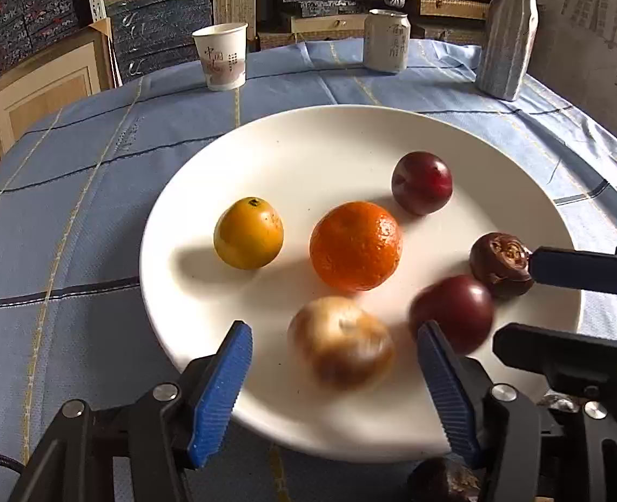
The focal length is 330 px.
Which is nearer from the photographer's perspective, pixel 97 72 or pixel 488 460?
pixel 488 460

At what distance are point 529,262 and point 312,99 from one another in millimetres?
308

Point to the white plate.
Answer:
(544, 191)

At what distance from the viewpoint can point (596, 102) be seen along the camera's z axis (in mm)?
944

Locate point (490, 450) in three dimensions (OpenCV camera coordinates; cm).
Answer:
(3.8, 4.4, 5.5)

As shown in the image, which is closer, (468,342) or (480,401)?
(480,401)

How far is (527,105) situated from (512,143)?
0.153 m

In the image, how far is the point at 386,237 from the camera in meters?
0.152

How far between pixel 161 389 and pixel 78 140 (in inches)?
16.23

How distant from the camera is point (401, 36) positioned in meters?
0.370

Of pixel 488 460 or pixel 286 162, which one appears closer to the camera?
pixel 488 460

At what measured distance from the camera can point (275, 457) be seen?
0.128 meters

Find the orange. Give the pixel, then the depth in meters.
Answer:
[356,245], 0.150 meters

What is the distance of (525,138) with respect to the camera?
11.89 inches

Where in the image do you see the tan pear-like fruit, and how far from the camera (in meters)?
(341, 342), 0.119 meters

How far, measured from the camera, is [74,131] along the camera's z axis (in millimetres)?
363

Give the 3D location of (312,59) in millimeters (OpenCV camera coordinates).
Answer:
(2, -298, 457)

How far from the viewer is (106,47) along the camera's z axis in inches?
33.29

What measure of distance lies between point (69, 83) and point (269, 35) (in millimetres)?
782

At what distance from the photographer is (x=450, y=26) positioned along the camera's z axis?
1.055 m
